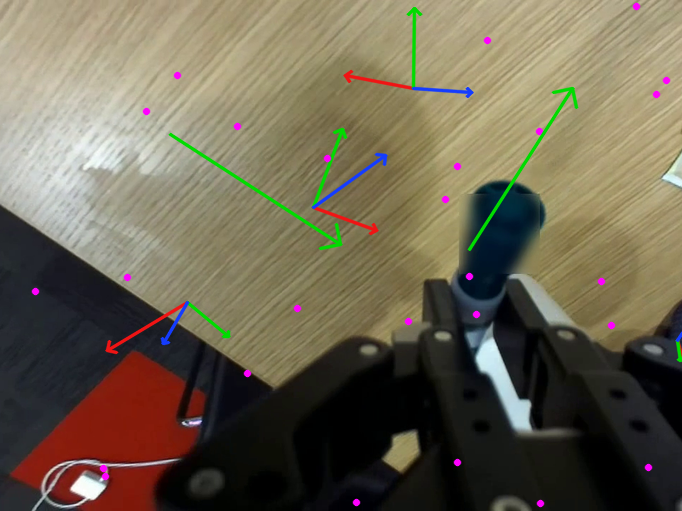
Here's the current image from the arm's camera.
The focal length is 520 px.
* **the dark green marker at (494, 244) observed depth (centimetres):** 14
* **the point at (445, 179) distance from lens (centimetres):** 34
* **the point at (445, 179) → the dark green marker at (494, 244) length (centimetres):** 21
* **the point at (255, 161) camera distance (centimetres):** 34
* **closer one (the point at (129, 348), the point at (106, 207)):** point at (106, 207)
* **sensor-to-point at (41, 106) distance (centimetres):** 33
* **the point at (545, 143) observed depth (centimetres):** 33
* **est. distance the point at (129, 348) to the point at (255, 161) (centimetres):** 111
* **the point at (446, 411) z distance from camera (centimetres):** 9
